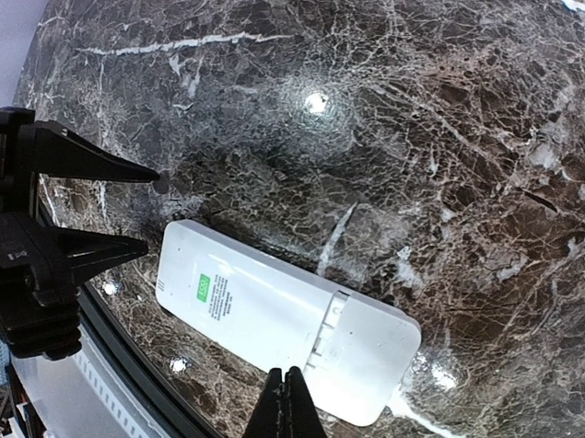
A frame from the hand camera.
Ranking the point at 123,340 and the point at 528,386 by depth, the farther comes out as the point at 123,340.
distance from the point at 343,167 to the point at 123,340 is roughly 0.22 meters
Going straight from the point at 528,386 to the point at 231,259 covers 0.16 meters.
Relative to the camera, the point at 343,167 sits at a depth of 0.14 meters.
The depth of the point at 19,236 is 0.07 meters.
